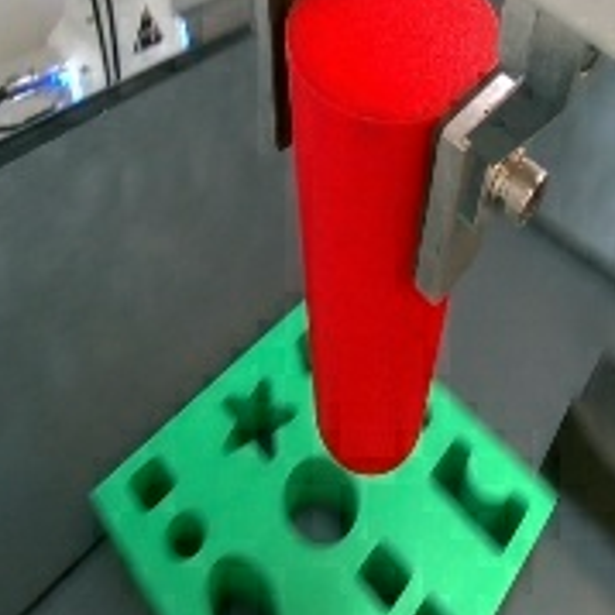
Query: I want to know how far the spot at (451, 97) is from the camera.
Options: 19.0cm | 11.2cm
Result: 11.2cm
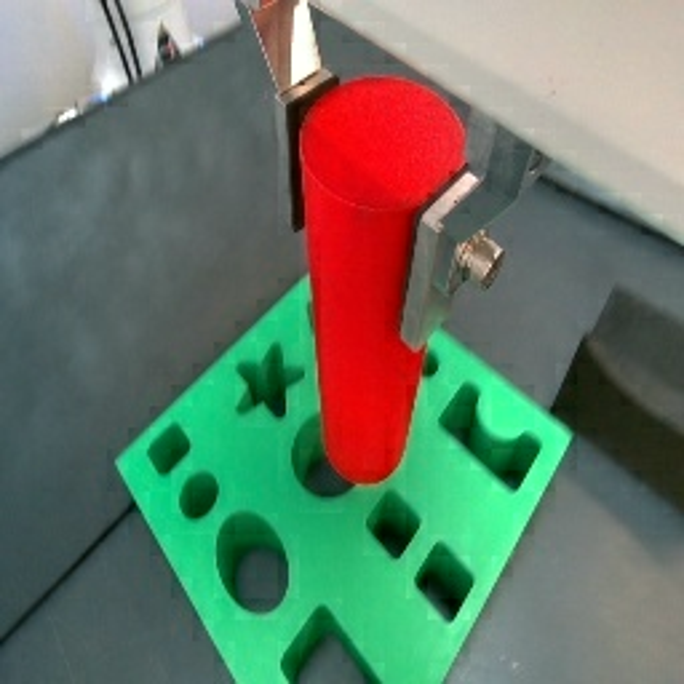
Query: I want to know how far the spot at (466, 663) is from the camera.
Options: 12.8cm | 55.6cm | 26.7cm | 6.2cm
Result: 26.7cm
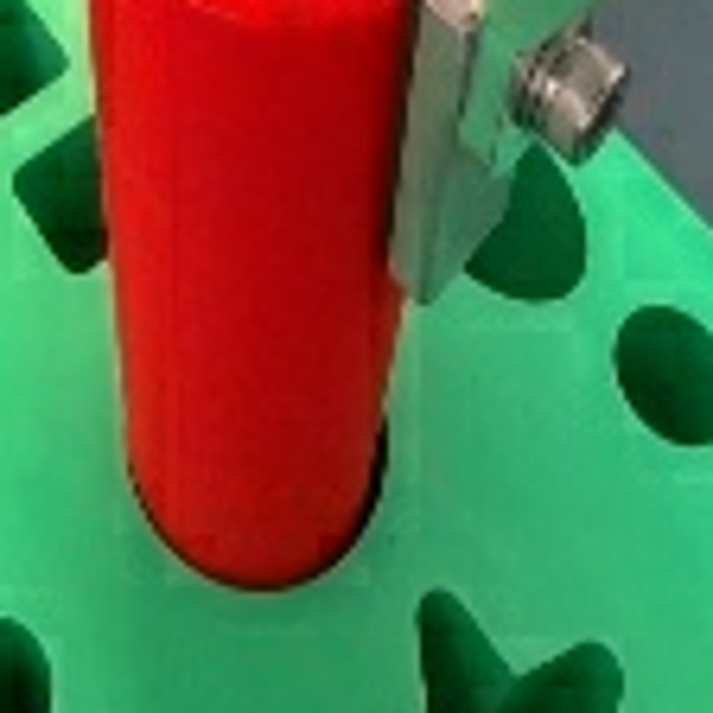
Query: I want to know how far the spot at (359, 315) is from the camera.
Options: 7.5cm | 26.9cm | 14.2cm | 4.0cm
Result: 14.2cm
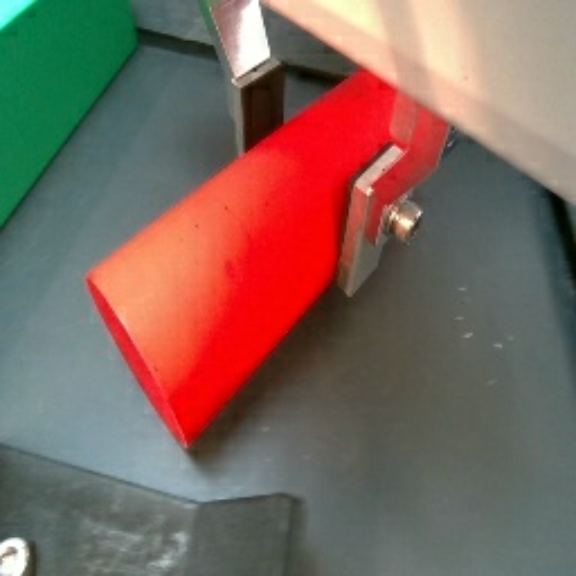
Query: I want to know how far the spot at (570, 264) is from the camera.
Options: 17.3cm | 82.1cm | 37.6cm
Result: 17.3cm
